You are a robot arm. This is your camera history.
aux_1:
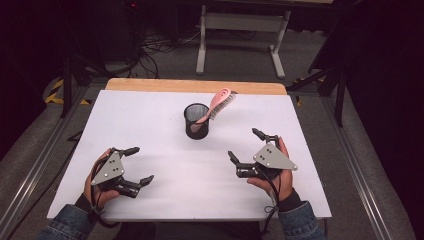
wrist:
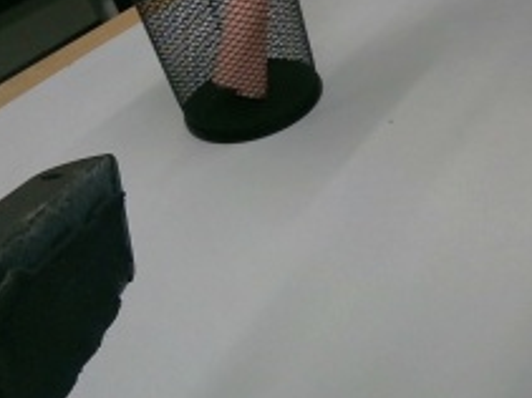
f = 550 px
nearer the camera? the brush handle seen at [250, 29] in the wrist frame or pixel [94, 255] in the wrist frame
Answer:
pixel [94, 255] in the wrist frame
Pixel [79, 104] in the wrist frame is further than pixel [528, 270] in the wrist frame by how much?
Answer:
21.0cm
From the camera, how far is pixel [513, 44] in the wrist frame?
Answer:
30.1cm
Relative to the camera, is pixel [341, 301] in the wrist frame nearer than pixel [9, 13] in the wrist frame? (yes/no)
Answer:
yes
